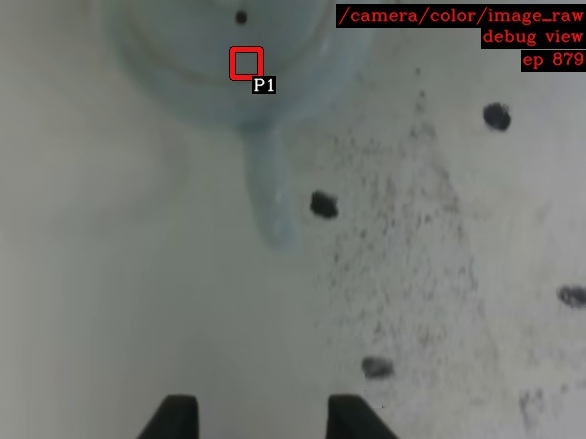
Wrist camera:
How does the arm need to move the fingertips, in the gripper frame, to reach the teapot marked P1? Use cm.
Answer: 0.5 cm to the left, 5.2 cm up and 11.8 cm forward, gripper frame.
